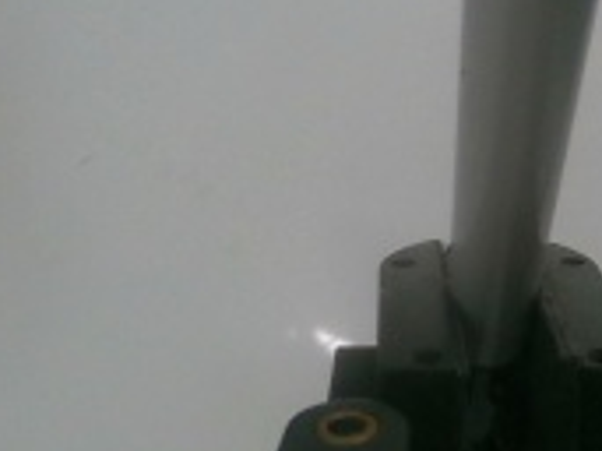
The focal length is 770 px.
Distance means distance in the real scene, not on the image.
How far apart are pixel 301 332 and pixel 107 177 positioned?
73mm

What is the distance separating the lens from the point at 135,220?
0.616 ft

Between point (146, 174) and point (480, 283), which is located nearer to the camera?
point (480, 283)

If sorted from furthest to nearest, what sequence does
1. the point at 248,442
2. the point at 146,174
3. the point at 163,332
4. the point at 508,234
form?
the point at 146,174, the point at 163,332, the point at 248,442, the point at 508,234

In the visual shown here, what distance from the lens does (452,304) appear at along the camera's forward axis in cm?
9.1

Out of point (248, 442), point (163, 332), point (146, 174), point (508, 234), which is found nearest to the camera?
point (508, 234)

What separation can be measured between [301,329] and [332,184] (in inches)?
1.29

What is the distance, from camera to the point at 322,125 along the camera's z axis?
0.575ft

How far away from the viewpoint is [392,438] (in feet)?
0.23

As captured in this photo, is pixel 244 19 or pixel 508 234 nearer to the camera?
pixel 508 234

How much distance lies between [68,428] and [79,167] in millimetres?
68

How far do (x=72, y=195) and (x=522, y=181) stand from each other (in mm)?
148

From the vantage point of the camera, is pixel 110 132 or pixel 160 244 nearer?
pixel 160 244

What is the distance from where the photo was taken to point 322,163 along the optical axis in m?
0.17

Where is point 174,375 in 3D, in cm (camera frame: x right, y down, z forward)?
(-2.6, 3.1, 16.3)

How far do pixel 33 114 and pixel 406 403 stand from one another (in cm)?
17.4

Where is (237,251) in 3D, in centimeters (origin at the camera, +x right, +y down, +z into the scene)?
(-1.3, 0.6, 17.0)

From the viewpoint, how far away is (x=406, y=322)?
85 millimetres

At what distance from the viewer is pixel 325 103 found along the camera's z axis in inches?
6.98

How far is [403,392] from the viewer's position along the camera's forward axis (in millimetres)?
76

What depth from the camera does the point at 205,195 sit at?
0.18 m

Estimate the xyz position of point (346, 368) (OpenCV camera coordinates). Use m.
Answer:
(0.005, 0.016, 0.084)
